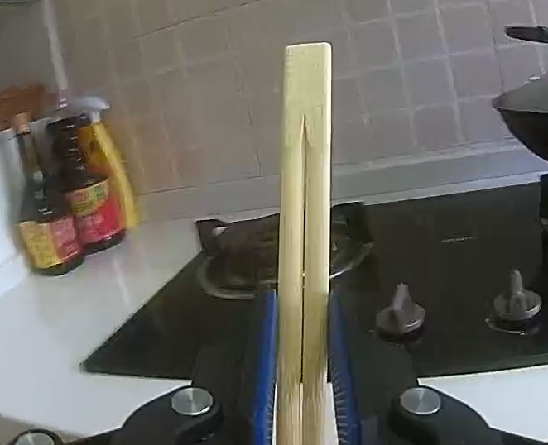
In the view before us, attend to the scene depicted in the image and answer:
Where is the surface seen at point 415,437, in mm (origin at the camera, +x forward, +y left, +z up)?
(74, -22, -35)

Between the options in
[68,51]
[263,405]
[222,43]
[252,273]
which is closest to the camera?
[263,405]

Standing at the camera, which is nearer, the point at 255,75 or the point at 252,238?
the point at 252,238

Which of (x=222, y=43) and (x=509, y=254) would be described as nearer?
(x=509, y=254)

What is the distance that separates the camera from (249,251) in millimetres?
613

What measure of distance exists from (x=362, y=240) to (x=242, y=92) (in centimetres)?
39.7

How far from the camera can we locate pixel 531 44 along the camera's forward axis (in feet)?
2.245

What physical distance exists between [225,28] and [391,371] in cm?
82.7

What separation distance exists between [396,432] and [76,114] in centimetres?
87.5

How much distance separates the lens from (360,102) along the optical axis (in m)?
0.804

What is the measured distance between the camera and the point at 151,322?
1.796 feet

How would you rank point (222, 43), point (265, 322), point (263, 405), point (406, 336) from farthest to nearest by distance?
point (222, 43) → point (406, 336) → point (265, 322) → point (263, 405)

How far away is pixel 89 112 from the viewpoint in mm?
866

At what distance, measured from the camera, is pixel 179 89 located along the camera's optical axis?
35.20 inches

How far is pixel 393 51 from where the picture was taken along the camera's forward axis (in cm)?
75.9

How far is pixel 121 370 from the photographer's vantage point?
18.26 inches

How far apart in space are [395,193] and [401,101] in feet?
0.492

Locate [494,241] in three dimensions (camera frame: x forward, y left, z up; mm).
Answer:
(530, -245, -24)

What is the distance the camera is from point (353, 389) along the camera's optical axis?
8.6 cm

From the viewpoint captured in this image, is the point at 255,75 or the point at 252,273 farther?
the point at 255,75

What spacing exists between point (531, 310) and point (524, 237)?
0.178 metres

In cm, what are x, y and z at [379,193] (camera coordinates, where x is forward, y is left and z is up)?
(82.5, -17.3, 4.8)

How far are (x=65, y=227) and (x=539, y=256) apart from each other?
695 mm
